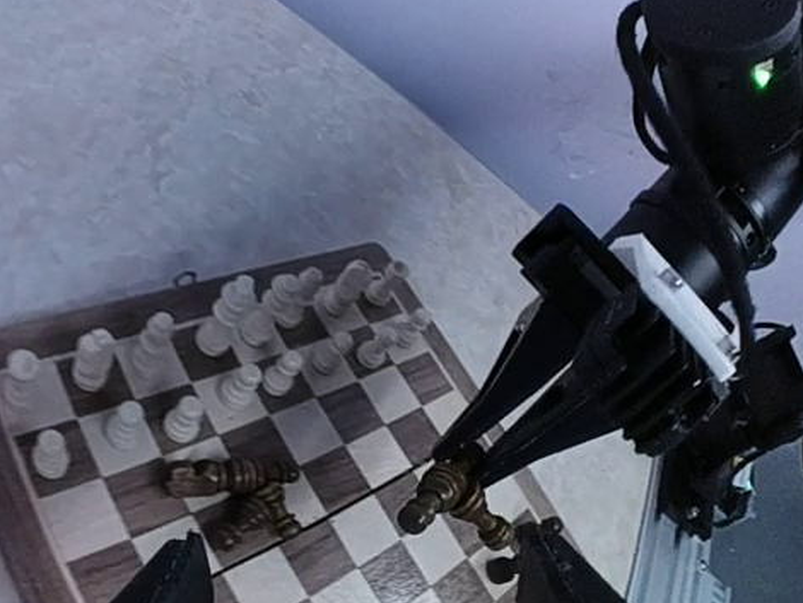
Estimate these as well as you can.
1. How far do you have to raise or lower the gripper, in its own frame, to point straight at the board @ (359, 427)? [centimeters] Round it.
Down 13 centimeters
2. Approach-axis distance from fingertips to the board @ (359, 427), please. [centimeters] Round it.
Approximately 19 centimeters
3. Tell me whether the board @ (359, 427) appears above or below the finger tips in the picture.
Above
